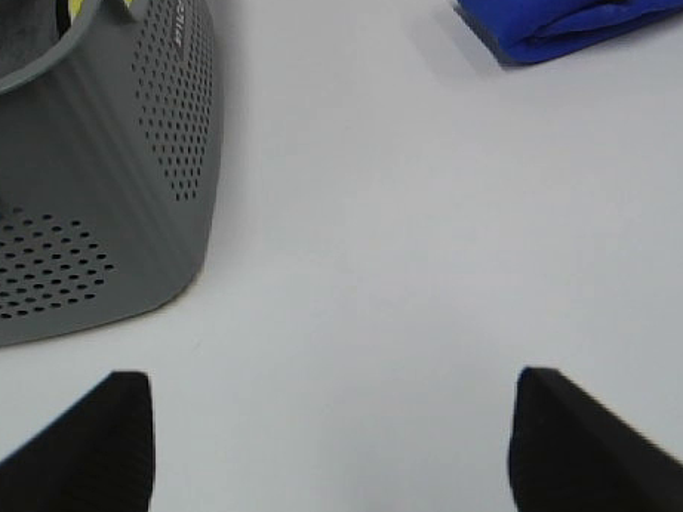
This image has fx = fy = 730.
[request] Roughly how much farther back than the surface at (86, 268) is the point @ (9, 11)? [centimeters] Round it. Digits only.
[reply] 6
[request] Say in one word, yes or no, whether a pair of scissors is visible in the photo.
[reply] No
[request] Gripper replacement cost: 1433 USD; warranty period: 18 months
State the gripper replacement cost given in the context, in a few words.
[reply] 1433 USD
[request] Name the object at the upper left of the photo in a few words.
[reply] A grey perforated plastic basket
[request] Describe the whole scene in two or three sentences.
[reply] A grey plastic basket with small holes in its sides stands on a plain white surface, with something yellow and dark partly visible inside it. A folded blue cloth lies at the top right. Two dark gripper fingers reach in from the bottom corners, and the middle of the surface is empty.
